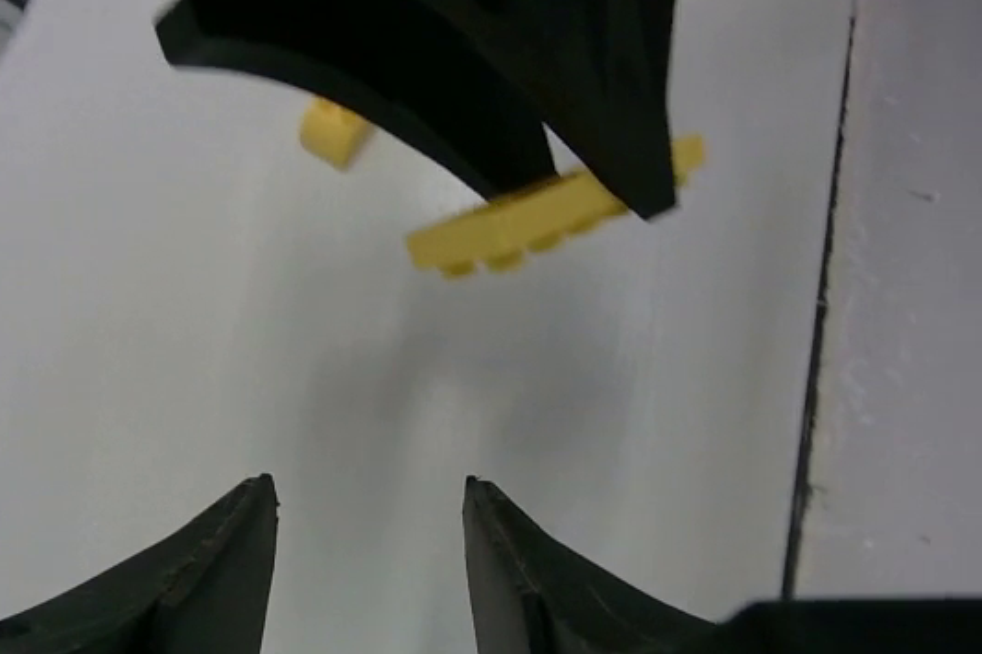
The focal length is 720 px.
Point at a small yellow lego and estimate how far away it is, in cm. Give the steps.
Pixel: (332, 131)
Edge pixels: (305, 115), (358, 149)
Apparent size = √((358 − 305)² + (149 − 115)²) = 63 px
Physical size ≈ 3.6 cm
Depth = focal length × physical size / apparent size = 720 × 3.6 / 63 = 41.1 cm
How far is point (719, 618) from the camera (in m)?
0.37
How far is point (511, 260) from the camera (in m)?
0.17
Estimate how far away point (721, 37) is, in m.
0.40
